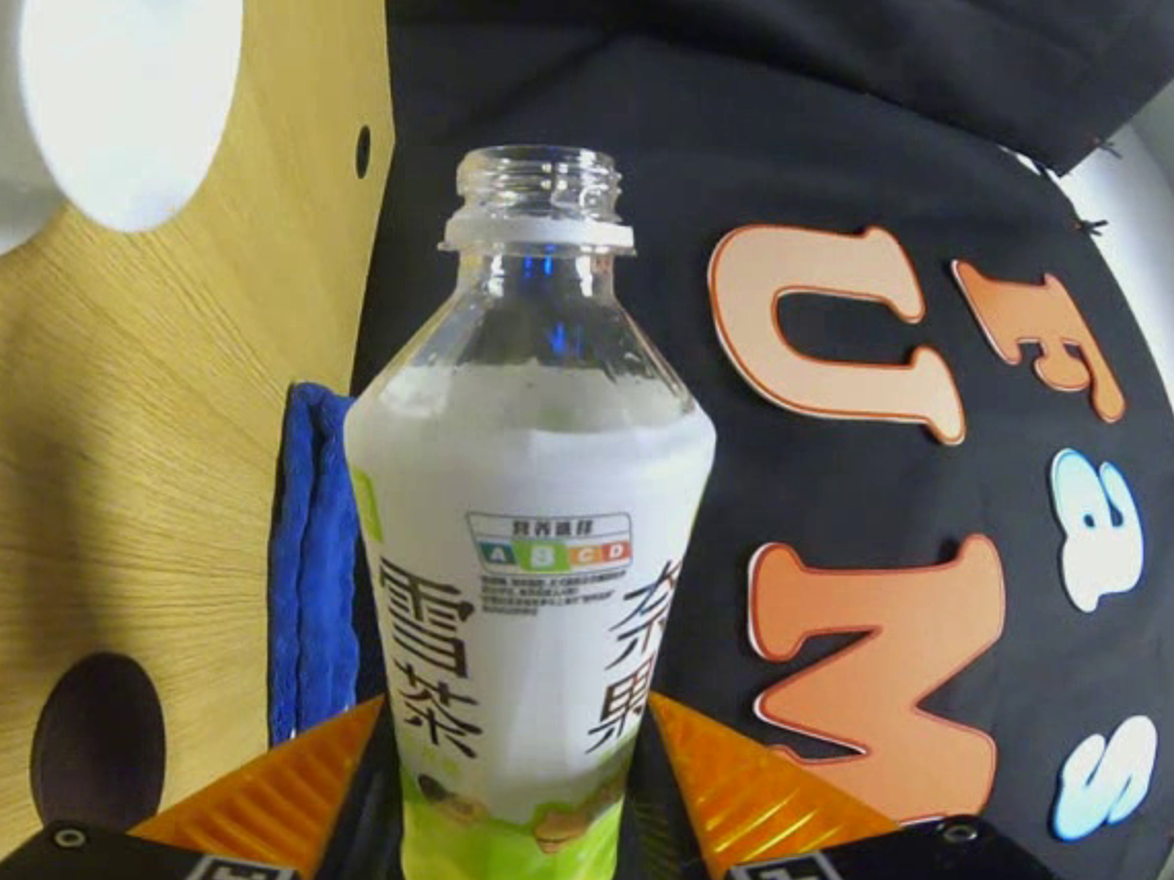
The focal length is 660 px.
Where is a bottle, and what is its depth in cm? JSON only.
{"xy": [527, 426], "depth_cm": 7.5}
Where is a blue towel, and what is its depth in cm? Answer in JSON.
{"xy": [315, 502], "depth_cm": 40.5}
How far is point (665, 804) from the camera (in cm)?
8.6
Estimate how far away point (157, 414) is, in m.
0.233
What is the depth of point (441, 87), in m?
0.737
